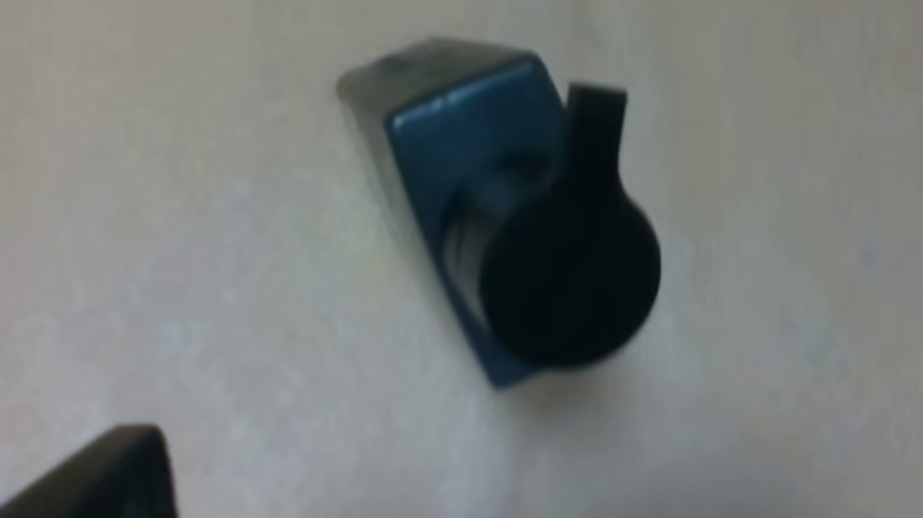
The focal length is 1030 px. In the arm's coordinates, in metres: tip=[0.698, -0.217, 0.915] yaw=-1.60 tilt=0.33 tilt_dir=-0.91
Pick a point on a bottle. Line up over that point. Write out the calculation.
Bottle: at (460, 126)
Spot straight below the gripper: (494, 351)
Gap right in the image ≈ 0.001 m
Gap up in the image ≈ 0.034 m
Image right, in the arm's axes = (cos(yaw), sin(yaw)) = (cos(-1.60), sin(-1.60)) = (-0.029, -1.000)
Image up, in the arm's axes = (-sin(yaw), cos(yaw)) = (1.000, -0.029)
Move = gap right * image right + gap up * image up = 0.001 * (-0.029, -1.000) + 0.034 * (1.000, -0.029) = (0.034, -0.002) m
New position = tip + move = (0.698, -0.217) + (0.034, -0.002) = (0.732, -0.219) m
Length of the move = sqrt(0.034^2 + (-0.002)^2) = 0.034 m
Lined up before moving (within 0.02 m)? 0.034 >= 0.02, so no
